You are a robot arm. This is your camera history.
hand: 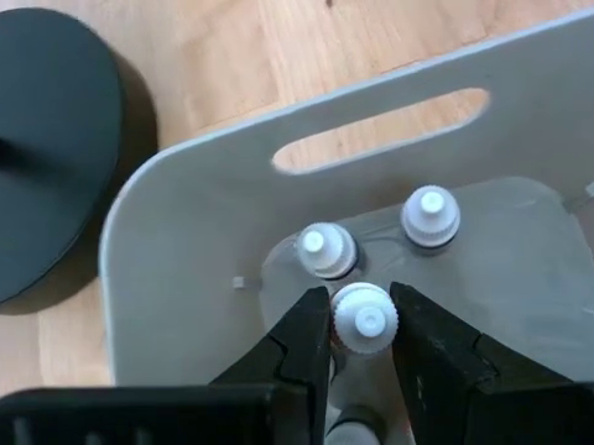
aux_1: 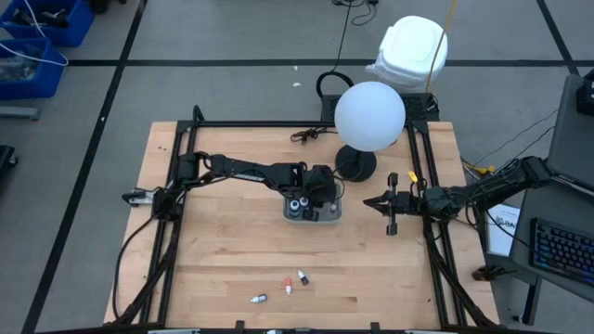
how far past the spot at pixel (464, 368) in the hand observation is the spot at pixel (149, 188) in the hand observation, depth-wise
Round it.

0.04 m

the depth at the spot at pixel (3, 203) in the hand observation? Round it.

0.18 m

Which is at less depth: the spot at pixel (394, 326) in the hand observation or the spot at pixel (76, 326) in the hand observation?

the spot at pixel (394, 326) in the hand observation

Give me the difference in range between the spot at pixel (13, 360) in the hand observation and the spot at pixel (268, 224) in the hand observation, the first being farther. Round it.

0.05 m

